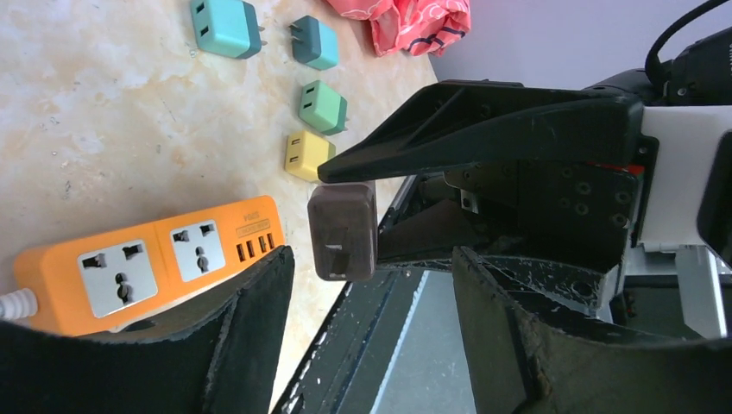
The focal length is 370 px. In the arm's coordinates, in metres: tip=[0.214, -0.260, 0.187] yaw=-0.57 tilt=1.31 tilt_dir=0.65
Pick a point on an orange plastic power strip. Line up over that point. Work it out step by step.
Orange plastic power strip: pixel (103, 278)
Going straight down, the gripper lands at: (351, 257)
Gap right in the picture ≈ -0.051 m
Gap up in the picture ≈ -0.006 m
Picture right, in the arm's axes = (cos(yaw), sin(yaw)) = (cos(-0.57), sin(-0.57)) = (0.842, -0.540)
Picture up, in the arm's axes = (-sin(yaw), cos(yaw)) = (0.540, 0.842)
Move = gap right × picture right + gap up × picture up = -0.051 × (0.842, -0.540) + (-0.006) × (0.540, 0.842) = (-0.046, 0.022) m
Target = tip + move = (0.214, -0.260) + (-0.046, 0.022) = (0.168, -0.238) m
Length of the move = √((-0.046)² + 0.022²) = 0.051 m
Lined up to begin with (within 0.02 m)? 0.051 ≥ 0.02, so no
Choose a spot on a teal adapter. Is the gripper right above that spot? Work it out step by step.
Teal adapter: pixel (227, 29)
Going straight down, the gripper lands at: (351, 257)
Gap right in the picture ≈ 0.003 m
Gap up in the picture ≈ 0.188 m
Picture right, in the arm's axes = (cos(yaw), sin(yaw)) = (cos(-0.57), sin(-0.57)) = (0.842, -0.540)
Picture up, in the arm's axes = (-sin(yaw), cos(yaw)) = (0.540, 0.842)
Move = gap right × picture right + gap up × picture up = 0.003 × (0.842, -0.540) + 0.188 × (0.540, 0.842) = (0.104, 0.157) m
Target = tip + move = (0.214, -0.260) + (0.104, 0.157) = (0.318, -0.103) m
Length of the move = √(0.104² + 0.157²) = 0.188 m
Lined up (within 0.02 m)? 0.188 ≥ 0.02, so no
